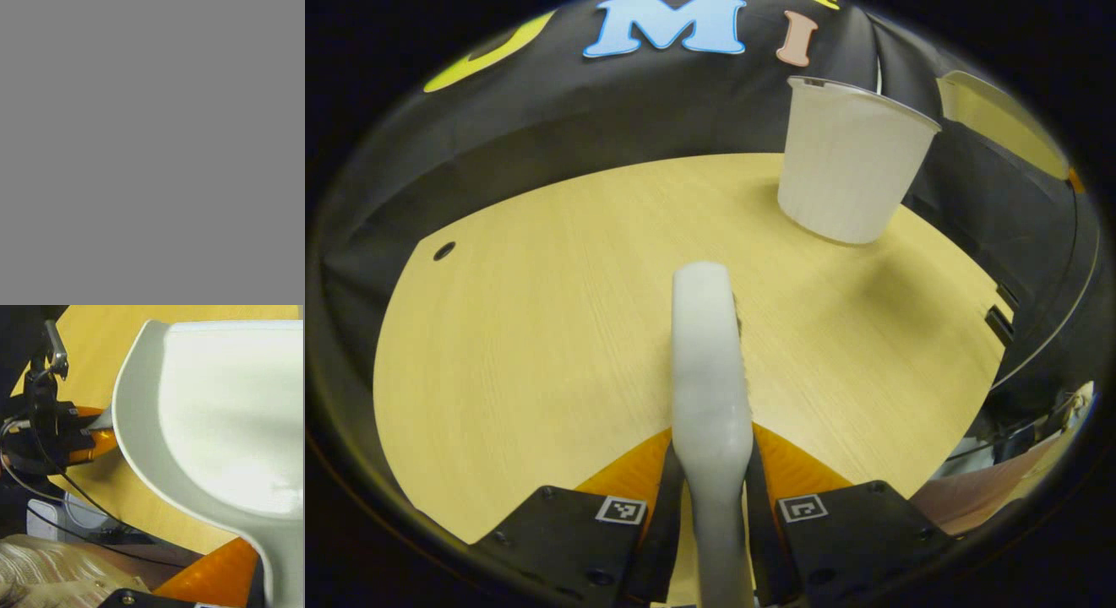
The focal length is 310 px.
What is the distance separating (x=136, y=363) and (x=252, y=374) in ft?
0.236

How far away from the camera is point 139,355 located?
18.0 centimetres

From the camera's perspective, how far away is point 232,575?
11.0cm

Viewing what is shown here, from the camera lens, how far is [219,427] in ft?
0.549

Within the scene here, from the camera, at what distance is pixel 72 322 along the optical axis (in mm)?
781

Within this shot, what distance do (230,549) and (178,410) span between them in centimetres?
9.6

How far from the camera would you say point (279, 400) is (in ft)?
0.510

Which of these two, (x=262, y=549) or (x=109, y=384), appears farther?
(x=109, y=384)

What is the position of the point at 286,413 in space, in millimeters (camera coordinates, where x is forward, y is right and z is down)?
(152, 74, -26)

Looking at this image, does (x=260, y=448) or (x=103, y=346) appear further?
(x=103, y=346)

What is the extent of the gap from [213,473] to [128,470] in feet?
1.343

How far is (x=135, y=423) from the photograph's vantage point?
169 mm

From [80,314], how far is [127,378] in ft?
2.426

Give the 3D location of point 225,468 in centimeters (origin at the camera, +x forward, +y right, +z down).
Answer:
(16.0, 4.0, 0.7)

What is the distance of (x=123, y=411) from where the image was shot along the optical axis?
16.6cm

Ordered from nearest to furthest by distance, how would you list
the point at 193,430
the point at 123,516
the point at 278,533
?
the point at 278,533 → the point at 193,430 → the point at 123,516

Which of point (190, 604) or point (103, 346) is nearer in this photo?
point (190, 604)

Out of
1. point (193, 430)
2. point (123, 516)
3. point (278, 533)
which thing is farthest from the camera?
point (123, 516)

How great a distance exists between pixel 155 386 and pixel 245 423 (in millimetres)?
63

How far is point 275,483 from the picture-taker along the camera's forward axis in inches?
5.77

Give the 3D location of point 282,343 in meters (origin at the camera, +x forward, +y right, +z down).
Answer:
(0.157, 0.076, -0.077)

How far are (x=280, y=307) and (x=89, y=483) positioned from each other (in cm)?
55.6

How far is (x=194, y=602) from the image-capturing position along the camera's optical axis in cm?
8.8
